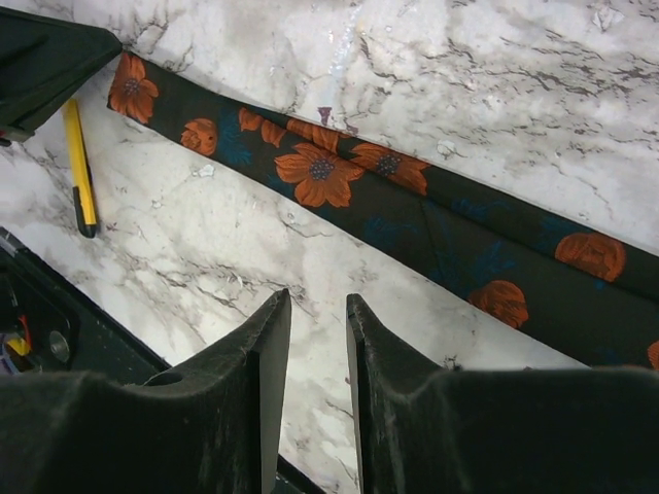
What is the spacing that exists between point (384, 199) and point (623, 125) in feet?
0.303

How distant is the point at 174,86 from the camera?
22.0cm

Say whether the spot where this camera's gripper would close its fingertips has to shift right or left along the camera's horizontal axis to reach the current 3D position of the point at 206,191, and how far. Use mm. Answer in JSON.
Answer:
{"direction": "left", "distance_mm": 71}

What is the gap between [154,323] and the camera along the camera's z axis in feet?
0.982

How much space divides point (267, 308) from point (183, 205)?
0.159 meters

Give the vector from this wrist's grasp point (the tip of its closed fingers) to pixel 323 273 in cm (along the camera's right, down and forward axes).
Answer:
(0.1, -0.7, 6.7)

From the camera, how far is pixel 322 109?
0.197m

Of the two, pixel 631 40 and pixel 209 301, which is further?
pixel 209 301

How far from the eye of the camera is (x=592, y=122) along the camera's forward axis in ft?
0.477

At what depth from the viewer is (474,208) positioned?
0.169 m

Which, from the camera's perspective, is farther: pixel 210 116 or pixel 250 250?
pixel 250 250

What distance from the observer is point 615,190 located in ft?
0.480

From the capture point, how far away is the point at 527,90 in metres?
0.153

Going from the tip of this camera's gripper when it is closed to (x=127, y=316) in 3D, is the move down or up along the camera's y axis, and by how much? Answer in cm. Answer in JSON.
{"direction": "down", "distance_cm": 3.3}

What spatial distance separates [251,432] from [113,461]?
4.7 centimetres

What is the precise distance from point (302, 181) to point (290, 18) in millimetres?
80

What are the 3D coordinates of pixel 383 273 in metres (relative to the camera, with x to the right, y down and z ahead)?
(0.025, 0.011, 0.199)

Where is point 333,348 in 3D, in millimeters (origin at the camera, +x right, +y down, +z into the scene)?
(0, 54, 223)

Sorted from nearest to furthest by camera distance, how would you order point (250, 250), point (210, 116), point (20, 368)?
point (210, 116) < point (250, 250) < point (20, 368)

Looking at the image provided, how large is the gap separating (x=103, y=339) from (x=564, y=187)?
352 millimetres

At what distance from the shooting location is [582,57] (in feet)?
0.469

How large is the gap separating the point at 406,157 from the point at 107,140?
0.221 meters

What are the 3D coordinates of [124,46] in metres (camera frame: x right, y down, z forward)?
(-0.134, -0.130, 0.256)

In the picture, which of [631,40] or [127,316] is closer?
[631,40]

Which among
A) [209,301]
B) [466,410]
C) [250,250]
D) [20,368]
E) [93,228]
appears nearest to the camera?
[466,410]

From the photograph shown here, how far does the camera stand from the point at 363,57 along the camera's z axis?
0.596 feet

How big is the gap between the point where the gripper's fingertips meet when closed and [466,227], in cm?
7.1
